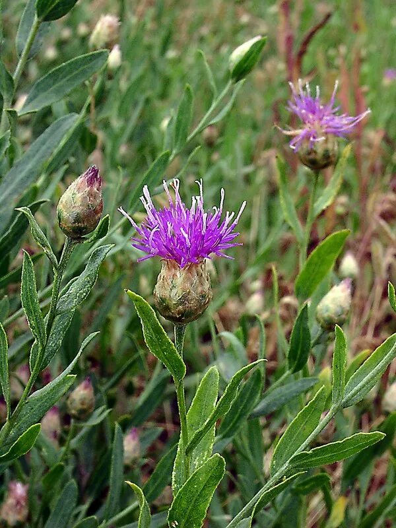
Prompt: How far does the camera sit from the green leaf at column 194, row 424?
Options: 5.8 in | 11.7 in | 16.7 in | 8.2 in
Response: 8.2 in

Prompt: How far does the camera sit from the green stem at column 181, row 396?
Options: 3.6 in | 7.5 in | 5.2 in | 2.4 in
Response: 7.5 in

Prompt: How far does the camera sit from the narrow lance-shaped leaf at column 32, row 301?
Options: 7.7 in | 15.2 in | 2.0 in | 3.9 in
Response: 7.7 in

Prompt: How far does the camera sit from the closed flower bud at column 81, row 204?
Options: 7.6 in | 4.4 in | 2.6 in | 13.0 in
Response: 7.6 in

